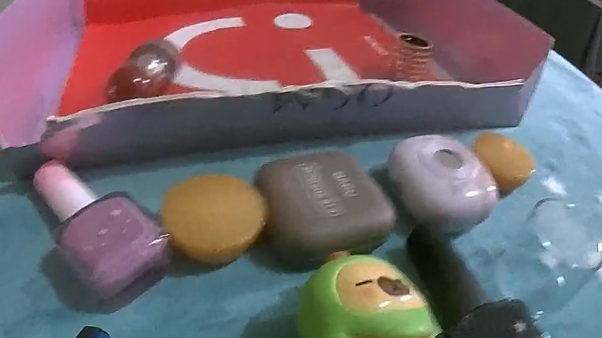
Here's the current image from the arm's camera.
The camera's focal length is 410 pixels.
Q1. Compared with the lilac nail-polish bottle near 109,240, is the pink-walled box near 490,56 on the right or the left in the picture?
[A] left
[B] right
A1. [B]

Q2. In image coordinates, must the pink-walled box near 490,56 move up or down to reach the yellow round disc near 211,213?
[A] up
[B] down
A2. [B]

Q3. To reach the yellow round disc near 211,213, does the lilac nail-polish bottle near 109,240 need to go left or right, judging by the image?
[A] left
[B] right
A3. [B]

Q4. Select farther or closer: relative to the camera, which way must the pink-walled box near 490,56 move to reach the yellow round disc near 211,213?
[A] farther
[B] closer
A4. [B]

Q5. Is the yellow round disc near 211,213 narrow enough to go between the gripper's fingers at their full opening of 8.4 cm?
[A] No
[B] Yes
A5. [B]

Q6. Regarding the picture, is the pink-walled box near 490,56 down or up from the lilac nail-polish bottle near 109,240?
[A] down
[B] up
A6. [B]

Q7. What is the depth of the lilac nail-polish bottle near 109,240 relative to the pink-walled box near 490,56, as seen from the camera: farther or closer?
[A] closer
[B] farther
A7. [A]

